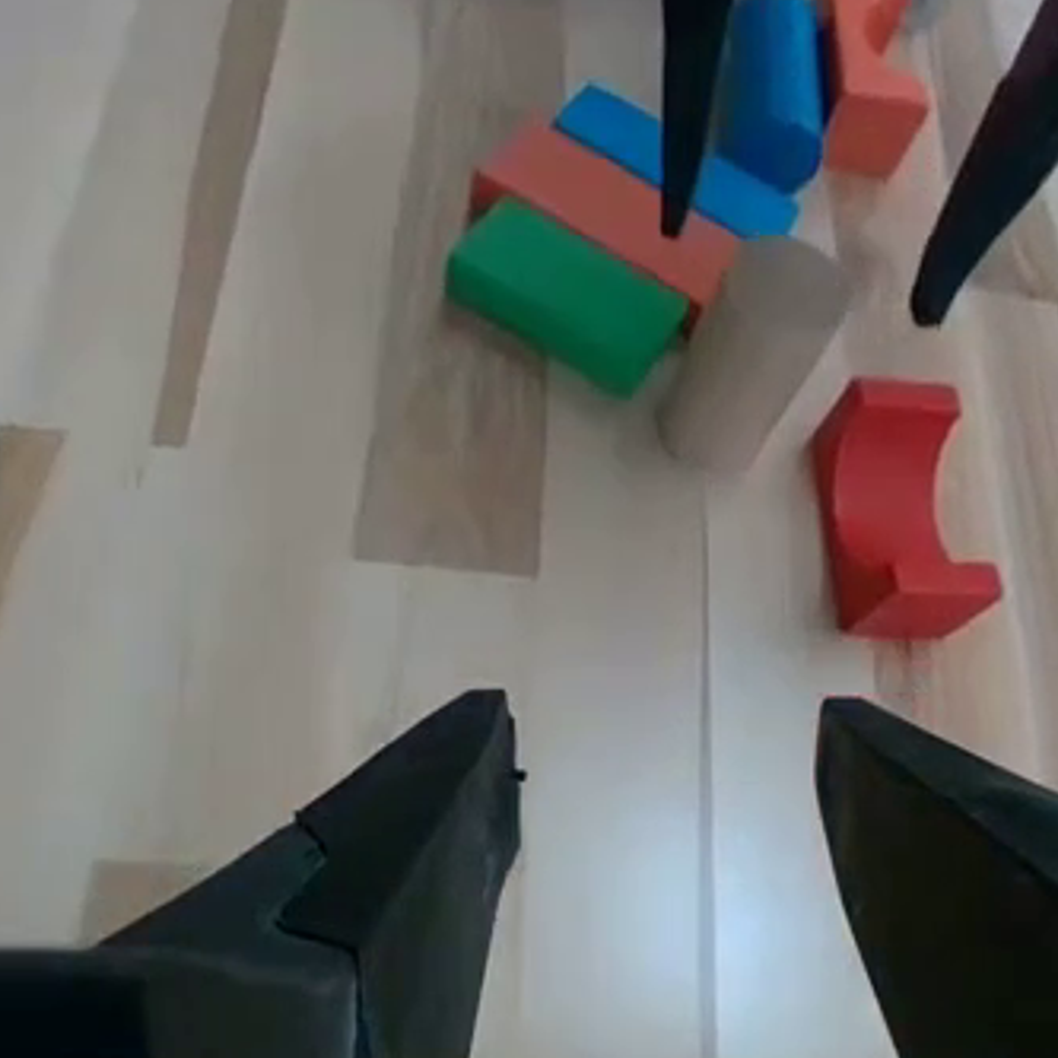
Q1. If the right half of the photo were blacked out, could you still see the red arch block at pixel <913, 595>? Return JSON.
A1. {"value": "no"}

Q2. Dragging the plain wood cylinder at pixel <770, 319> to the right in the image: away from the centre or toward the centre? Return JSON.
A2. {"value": "away from the centre"}

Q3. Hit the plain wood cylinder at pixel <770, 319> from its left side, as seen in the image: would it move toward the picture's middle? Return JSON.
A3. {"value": "no"}

